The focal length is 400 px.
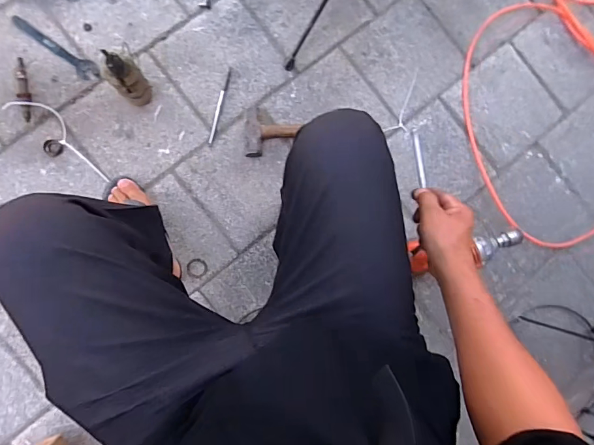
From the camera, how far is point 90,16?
0.890 meters

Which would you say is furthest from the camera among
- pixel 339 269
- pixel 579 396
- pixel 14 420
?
pixel 579 396

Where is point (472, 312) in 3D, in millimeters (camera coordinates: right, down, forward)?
(211, 108, 479)

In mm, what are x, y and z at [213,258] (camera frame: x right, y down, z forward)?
(-192, 81, 911)

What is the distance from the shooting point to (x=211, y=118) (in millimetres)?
919

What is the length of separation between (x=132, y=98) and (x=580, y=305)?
3.830 feet

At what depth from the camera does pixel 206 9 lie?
3.042 feet

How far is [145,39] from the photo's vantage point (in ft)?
2.973

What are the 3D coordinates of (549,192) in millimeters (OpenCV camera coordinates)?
(638, -77, 1003)

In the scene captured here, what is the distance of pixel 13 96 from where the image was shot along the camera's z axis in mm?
855

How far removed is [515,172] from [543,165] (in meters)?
0.077

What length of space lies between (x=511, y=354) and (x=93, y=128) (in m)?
0.895

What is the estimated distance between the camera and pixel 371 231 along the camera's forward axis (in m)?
0.484

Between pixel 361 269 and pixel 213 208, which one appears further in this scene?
pixel 213 208

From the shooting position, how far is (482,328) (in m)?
0.465

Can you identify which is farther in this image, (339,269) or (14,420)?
(14,420)

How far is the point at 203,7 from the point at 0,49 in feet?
1.468

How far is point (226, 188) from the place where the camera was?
0.920 m

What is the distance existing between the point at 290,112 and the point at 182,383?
0.688m

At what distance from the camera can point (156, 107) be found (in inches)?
35.72

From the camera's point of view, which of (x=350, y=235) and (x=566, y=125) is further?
(x=566, y=125)

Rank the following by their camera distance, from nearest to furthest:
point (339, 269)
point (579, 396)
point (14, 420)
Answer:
1. point (339, 269)
2. point (14, 420)
3. point (579, 396)

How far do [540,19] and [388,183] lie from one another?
0.875 meters
